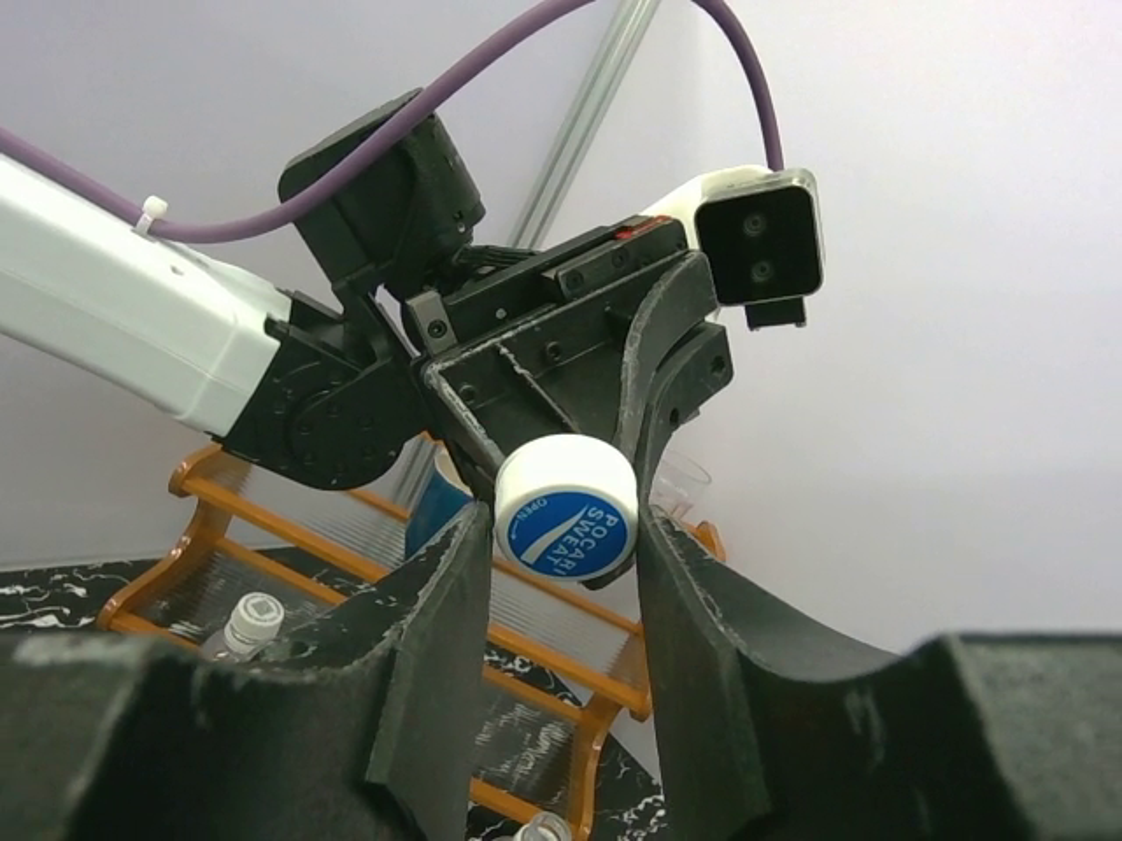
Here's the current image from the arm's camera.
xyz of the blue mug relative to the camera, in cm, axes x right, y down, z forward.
(-11.1, 6.1, 62.5)
